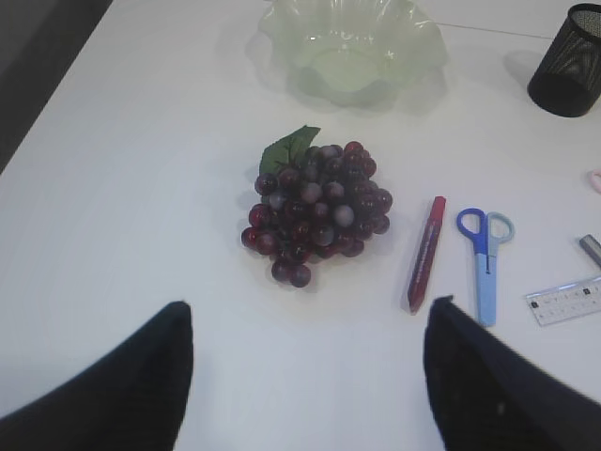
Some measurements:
The grapes seen at (317, 213) and the point at (262, 265) are 7.3 cm apart.
The grapes seen at (317, 213) and the point at (471, 146) differ in depth, and the closer of them is the grapes seen at (317, 213).
The distance from the camera to the point at (521, 199) is 47.9 cm.
Comparing how far the point at (262, 265) and the point at (593, 51) are from the camera, the nearer is the point at (262, 265).
The point at (418, 307) has a depth from the camera of 38.7 cm.
The distance from the camera to the point at (330, 366) is 35.3 cm.
